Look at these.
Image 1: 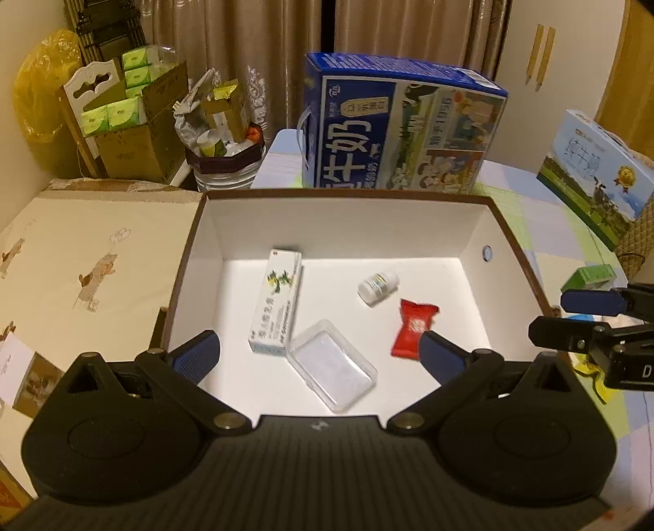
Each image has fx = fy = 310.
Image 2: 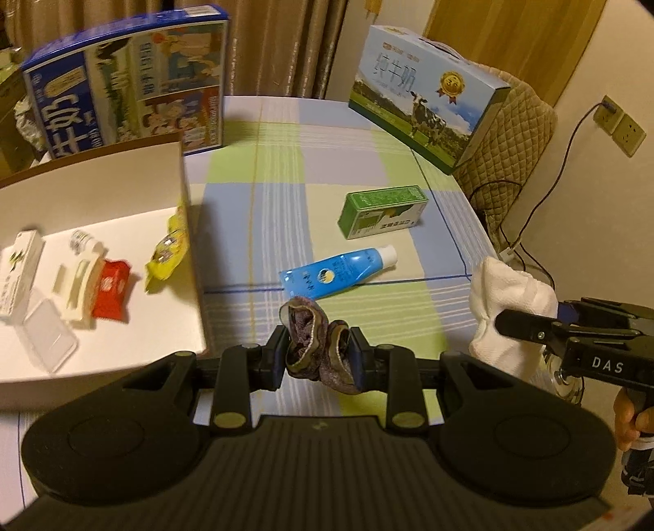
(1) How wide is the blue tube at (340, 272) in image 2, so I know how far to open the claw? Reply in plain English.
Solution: Just about 4 centimeters.
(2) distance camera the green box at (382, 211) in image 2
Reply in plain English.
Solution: Somewhere near 37 centimeters.
